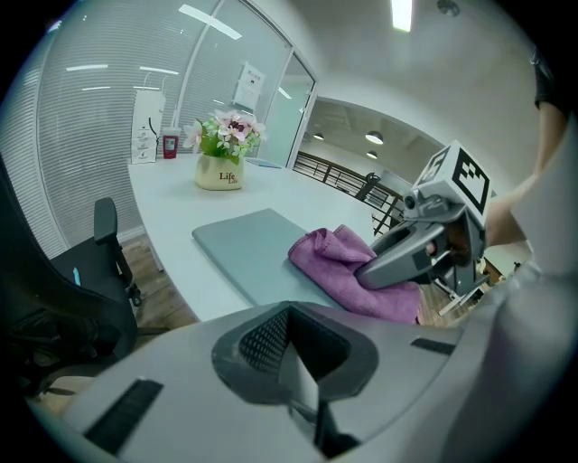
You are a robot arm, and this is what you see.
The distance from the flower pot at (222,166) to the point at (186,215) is 15.3 cm.
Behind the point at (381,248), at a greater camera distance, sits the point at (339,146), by 294.1 cm.
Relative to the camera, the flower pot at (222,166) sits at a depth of 27.7 cm.
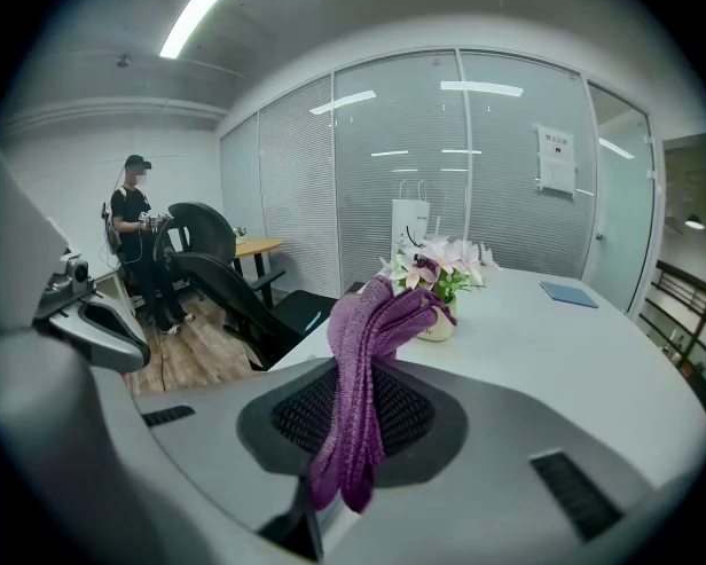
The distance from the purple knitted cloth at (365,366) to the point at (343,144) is 177.7 cm.
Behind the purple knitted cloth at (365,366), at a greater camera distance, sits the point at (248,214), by 203.7 cm.
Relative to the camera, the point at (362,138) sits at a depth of 121.9 cm.
